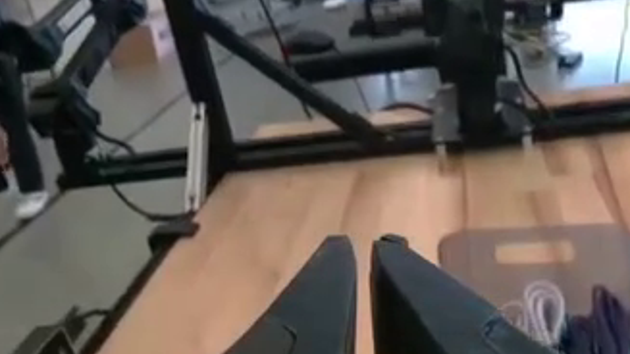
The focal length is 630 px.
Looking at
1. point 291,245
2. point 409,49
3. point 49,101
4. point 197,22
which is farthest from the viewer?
point 409,49

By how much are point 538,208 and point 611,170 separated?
0.11 meters

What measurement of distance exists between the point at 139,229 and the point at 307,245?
25.6 cm

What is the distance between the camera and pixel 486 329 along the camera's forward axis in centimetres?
7.3

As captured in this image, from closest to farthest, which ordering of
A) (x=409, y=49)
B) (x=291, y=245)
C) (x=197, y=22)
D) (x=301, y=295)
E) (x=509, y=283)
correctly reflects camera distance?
(x=301, y=295)
(x=509, y=283)
(x=291, y=245)
(x=197, y=22)
(x=409, y=49)

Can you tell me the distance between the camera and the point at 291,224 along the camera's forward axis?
70.6 cm

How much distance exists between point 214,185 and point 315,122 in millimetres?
205

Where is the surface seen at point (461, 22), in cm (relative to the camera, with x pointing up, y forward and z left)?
(14.4, 57.5, -13.5)

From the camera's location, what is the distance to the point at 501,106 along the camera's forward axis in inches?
31.13

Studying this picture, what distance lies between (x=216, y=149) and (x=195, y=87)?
0.09 meters

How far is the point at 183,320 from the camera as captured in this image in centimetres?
58.7

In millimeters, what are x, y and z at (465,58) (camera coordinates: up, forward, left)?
(145, 760, -183)

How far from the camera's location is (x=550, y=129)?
78.0 centimetres

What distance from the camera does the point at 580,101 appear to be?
2.734ft

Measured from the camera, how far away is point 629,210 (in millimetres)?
605

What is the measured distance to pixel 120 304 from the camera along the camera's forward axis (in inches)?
24.96

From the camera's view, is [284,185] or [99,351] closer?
[99,351]

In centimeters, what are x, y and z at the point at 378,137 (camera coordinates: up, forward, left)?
(5.4, 83.6, -8.4)

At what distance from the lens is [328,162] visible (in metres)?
0.83

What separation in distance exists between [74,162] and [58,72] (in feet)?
0.45

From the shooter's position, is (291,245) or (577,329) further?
(291,245)

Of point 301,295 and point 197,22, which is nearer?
point 301,295

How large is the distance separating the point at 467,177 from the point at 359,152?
0.16 metres
